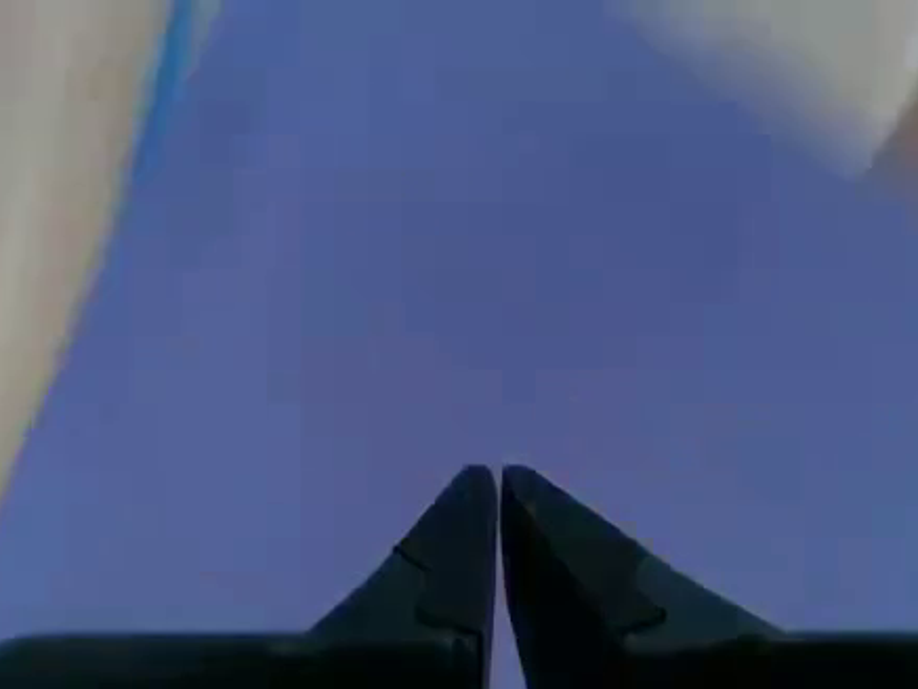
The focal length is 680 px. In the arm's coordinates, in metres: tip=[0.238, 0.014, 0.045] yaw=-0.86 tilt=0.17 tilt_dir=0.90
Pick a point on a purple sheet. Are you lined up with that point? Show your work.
Purple sheet: pixel (480, 255)
Going straight down, the gripper lands at: (491, 424)
Gap right in the picture ~ -0.003 m
Gap up in the picture ~ 0.039 m
Picture right, in the arm's axes = (cos(yaw), sin(yaw)) = (cos(-0.86), sin(-0.86)) = (0.652, -0.758)
Picture up, in the arm's axes = (-sin(yaw), cos(yaw)) = (0.758, 0.652)
Move = gap right * picture right + gap up * picture up = -0.003 * (0.652, -0.758) + 0.039 * (0.758, 0.652) = (0.028, 0.028) m
Target = tip + move = (0.238, 0.014) + (0.028, 0.028) = (0.266, 0.042) m
Length of the move = sqrt(0.028**2 + 0.028**2) = 0.040 m
Lined up (within 0.02 m)? 0.040 >= 0.02, so no
